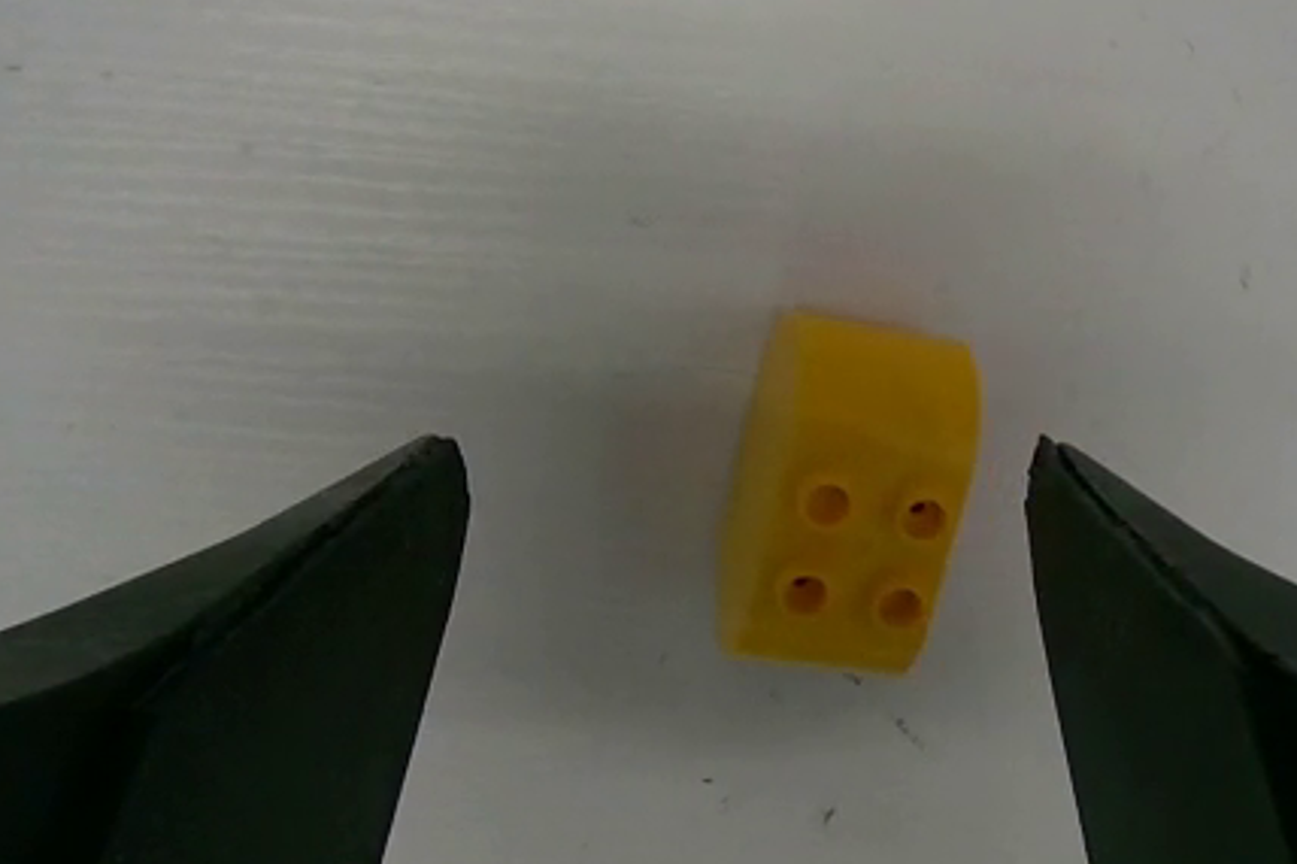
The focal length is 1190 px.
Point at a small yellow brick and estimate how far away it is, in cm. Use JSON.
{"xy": [865, 425], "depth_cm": 19.0}
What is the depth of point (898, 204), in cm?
21.8
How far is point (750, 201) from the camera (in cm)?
21.4
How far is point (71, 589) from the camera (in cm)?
21.7
